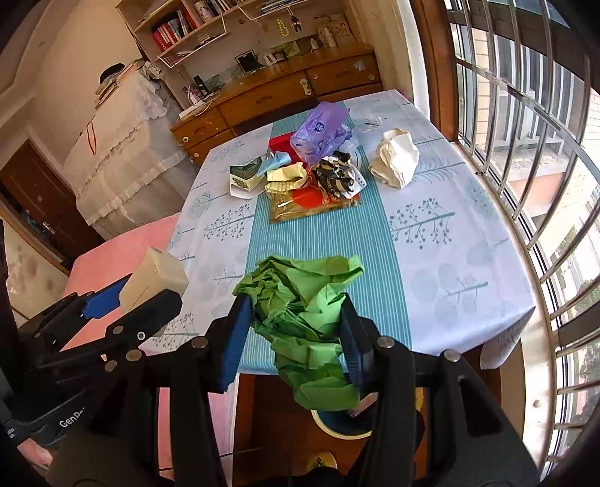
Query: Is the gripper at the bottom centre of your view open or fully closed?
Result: It is partly open, with its jaws apart on either side of a crumpled green item.
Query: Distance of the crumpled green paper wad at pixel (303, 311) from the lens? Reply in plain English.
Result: The z-distance from the camera to the crumpled green paper wad at pixel (303, 311) is 9.9 cm.
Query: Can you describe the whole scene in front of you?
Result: You are in a room facing a table covered with a pale, leaf-patterned cloth that has a blue-green stripe down the middle, with a pile of crumpled wrappers and bags on it. A wooden desk with drawers and some bookshelves stand behind the table, and a window with metal bars is on the right. Something pink and flat is on the left, with a dark door beyond it.
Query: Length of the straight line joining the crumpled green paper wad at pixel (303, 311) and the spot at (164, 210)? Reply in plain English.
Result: The straight-line distance between the crumpled green paper wad at pixel (303, 311) and the spot at (164, 210) is 179.0 cm.
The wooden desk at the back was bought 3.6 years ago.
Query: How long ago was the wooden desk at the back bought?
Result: The wooden desk was bought 3.6 years ago.
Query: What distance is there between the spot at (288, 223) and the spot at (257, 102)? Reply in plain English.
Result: A straight line from the spot at (288, 223) to the spot at (257, 102) would be 94.9 cm long.
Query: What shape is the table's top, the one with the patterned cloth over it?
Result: Roughly rectangular
